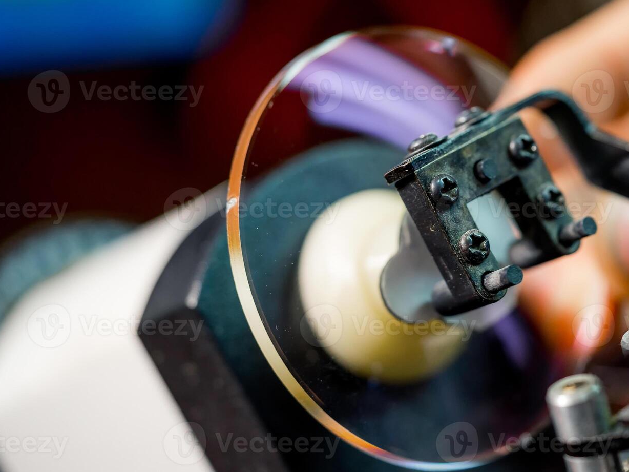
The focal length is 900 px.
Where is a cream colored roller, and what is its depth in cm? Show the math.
Position in the image: (360, 298)
Edges: (333, 205), (404, 383)
Span in the image = √((404 - 333)² + (383 - 205)²) = 192 px
Actual span ≈ 2.8 cm
Depth = focal length · actual span / span in the image = 900 · 2.8 / 192 = 13.1 cm
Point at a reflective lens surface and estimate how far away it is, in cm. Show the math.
Position in the image: (361, 233)
Edges: (319, 46), (430, 468)
Span in the image = √((430 - 319)² + (468 - 46)²) = 436 px
Actual span ≈ 6.7 cm
Depth = focal length · actual span / span in the image = 900 · 6.7 / 436 = 13.8 cm
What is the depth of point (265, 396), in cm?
13.9
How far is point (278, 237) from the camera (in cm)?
12.9
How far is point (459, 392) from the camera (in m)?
0.146
